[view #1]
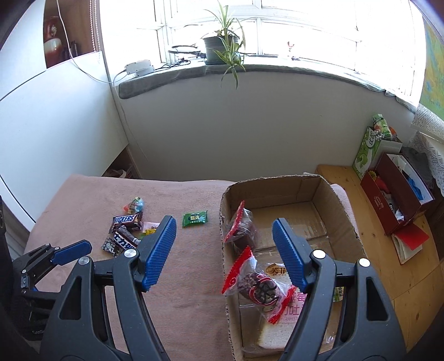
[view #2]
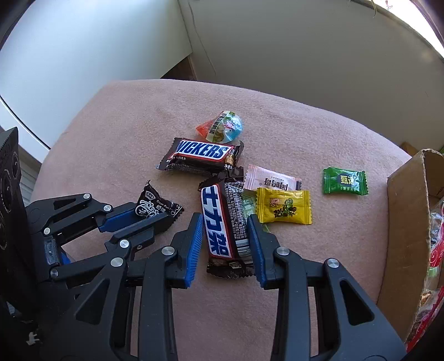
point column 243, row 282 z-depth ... 11.0 cm.
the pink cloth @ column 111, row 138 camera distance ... 20.2 cm.
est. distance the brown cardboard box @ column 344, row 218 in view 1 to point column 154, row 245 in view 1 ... 23.7 cm.
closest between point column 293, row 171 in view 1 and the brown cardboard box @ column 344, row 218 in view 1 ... The brown cardboard box @ column 344, row 218 in view 1.
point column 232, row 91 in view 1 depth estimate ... 57.4 cm.
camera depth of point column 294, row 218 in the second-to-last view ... 26.3 cm.
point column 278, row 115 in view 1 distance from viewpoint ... 61.4 cm.
